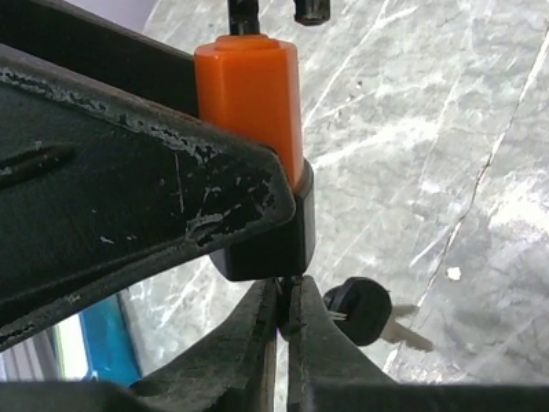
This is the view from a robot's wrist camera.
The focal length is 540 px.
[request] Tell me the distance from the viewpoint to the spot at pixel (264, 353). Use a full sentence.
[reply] The distance from the camera to the spot at pixel (264, 353) is 9.4 cm.
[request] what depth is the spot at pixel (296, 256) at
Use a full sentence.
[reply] From the viewpoint of this photo, the spot at pixel (296, 256) is 10.3 cm away.
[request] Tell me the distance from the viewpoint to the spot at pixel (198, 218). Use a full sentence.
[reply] The distance from the camera to the spot at pixel (198, 218) is 8.9 cm.
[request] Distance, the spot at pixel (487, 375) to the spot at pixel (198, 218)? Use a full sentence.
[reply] Going straight from the spot at pixel (487, 375) to the spot at pixel (198, 218) covers 15.2 cm.
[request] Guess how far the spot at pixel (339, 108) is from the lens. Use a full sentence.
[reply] In this image, the depth of the spot at pixel (339, 108) is roughly 30.9 cm.
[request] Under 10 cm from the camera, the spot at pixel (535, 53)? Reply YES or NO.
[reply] NO
